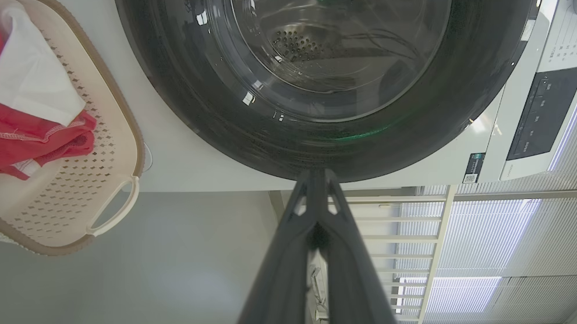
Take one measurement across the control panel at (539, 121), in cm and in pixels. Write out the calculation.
Actual size: about 18.5 cm
Opposite edges: (525, 157), (561, 69)
Apparent size = sqrt((561 - 525)^2 + (157 - 69)^2) = 95 px
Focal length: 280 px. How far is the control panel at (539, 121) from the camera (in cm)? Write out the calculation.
Distance from the camera = focal length * actual size / apparent size = 280 * 18.5 / 95 = 54.5 cm
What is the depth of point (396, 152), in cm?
45.2
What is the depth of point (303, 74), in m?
0.457
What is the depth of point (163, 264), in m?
0.781
